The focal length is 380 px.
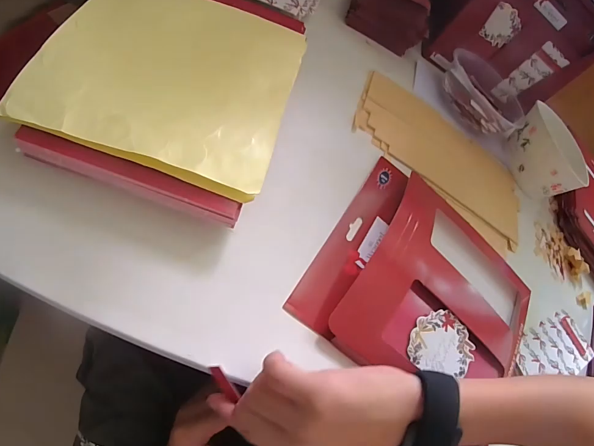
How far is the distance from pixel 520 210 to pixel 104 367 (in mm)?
543

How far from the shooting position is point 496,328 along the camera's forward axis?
12.33 inches

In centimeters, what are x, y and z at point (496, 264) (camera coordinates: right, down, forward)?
(22.2, 3.9, 37.0)

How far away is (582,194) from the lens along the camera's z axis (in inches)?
19.85

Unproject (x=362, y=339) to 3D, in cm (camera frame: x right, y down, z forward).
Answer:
(4.9, 8.5, 26.4)

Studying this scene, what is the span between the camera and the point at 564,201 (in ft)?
1.625

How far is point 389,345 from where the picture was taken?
0.879 ft

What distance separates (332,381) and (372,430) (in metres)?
0.039

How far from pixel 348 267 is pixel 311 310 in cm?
5.0

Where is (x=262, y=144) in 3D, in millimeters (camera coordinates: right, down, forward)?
(-24, -57, 266)

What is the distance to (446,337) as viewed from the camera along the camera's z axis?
28.7cm

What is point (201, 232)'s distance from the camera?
0.259 meters

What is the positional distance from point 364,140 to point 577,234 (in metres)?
0.399

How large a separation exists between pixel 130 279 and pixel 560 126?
1.901 ft

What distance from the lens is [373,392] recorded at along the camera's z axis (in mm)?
182

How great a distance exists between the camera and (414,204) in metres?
0.332

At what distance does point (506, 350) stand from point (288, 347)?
22.7 cm

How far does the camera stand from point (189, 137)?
24.3 centimetres
